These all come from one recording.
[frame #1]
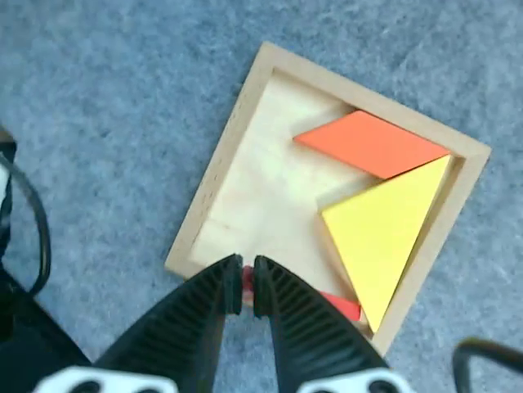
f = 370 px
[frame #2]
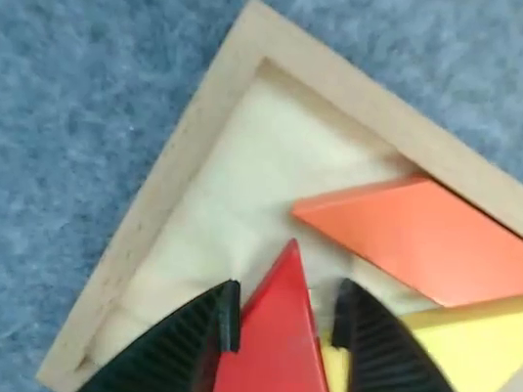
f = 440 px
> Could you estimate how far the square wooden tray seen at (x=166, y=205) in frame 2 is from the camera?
It's 12.6 cm away.
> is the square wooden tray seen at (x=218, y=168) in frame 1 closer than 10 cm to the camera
No.
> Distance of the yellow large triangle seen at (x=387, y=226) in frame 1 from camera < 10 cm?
No.
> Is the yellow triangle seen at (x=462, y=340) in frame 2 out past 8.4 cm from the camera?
Yes.
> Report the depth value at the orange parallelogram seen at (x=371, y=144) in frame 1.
That's 18.7 cm.
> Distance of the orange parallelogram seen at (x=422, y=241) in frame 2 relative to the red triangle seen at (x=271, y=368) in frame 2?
About 5.8 cm apart.
